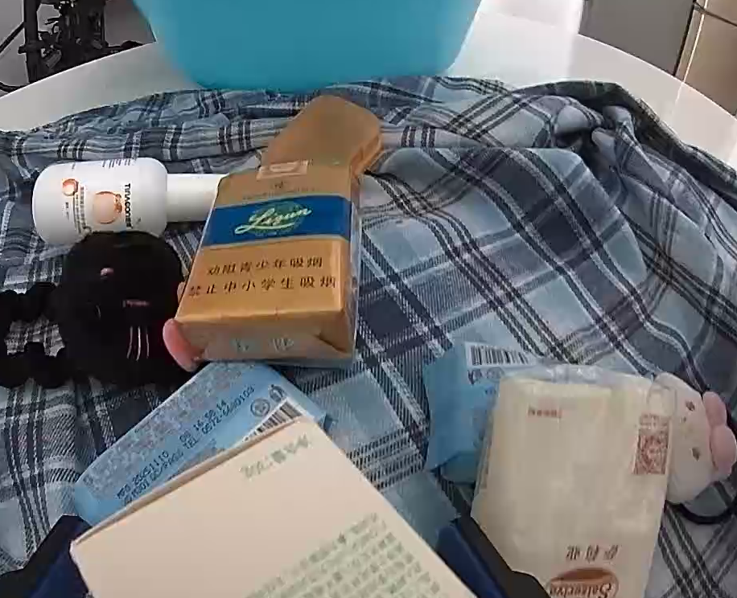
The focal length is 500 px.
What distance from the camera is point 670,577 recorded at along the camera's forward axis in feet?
0.435

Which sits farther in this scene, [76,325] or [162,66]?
[162,66]

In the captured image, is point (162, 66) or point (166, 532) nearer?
point (166, 532)

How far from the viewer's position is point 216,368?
0.149 m

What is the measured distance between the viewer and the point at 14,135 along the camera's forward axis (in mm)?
235

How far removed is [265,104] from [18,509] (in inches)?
9.31

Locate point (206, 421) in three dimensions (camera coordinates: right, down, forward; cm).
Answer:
(-4.8, 3.6, 13.7)

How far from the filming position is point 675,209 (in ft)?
0.686

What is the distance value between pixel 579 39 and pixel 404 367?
1.619 feet

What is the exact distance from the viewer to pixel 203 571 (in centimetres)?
7.3

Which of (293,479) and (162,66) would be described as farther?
(162,66)

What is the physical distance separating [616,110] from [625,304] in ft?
0.400

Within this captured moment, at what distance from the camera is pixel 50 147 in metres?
0.240

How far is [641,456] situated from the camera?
0.369ft

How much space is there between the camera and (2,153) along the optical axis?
0.757ft

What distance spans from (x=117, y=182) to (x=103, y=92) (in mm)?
212

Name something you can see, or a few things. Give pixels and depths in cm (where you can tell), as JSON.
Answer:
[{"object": "tissue pack", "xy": [574, 487], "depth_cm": 11.3}, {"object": "white bottle", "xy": [105, 198], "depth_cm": 18.5}, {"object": "black plush hair tie", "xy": [98, 318]}, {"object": "tan case", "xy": [323, 143], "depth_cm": 22.4}]

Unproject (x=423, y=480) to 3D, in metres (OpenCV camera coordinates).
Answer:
(0.019, 0.057, 0.152)
